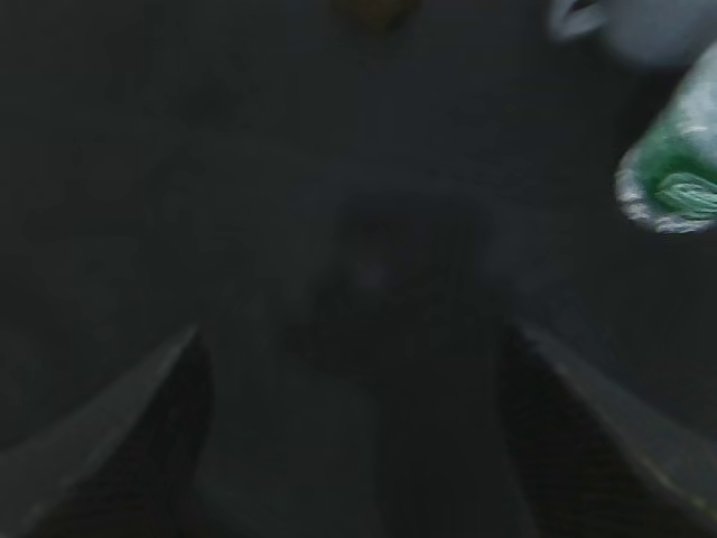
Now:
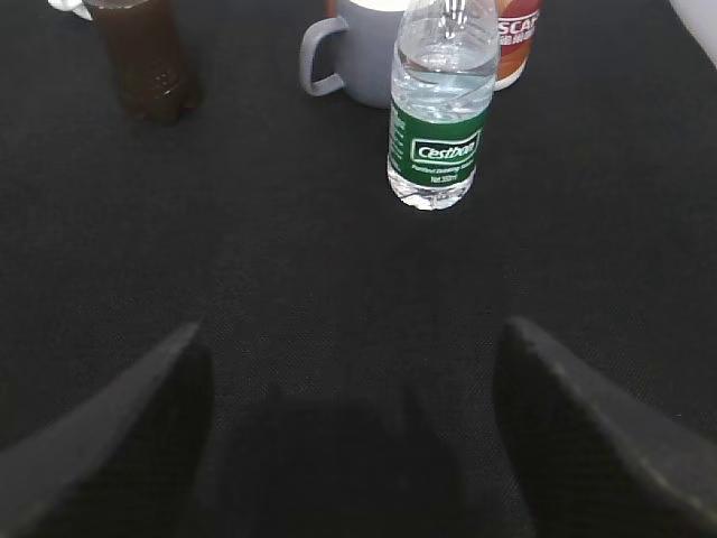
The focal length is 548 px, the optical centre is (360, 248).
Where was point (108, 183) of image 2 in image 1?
[302, 139]
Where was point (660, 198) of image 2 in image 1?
out of view
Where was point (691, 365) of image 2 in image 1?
out of view
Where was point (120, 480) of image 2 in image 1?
on the gripper
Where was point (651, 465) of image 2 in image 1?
on the gripper
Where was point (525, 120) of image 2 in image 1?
out of view
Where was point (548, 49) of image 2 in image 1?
out of view
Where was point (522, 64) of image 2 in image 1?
out of view
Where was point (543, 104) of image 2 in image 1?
out of view
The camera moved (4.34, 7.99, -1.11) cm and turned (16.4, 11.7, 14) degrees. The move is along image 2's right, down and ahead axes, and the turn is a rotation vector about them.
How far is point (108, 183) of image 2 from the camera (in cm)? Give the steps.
Same point in image 1: (302, 139)
Lens distortion: small
With the camera's turn undone = (302, 139) rotated by (-16.4, -11.7, -14) degrees = (180, 327)
Shift in y = 327 − 183 = 144 px
Pixels from centre = 327 − 248 = 79 px
Depth = (focal length × move down − pixels from centre × move ahead) ÷ shift = (548 × 7.99 − 79 × (-1.11)) ÷ 144 = (4378.52 − (-87.69)) ÷ 144 = 4466.21 ÷ 144 = 31.0 cm
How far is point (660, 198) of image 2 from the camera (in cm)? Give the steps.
Same point in image 1: out of view, so can't triangulate
Depth ≈ 29.2 cm
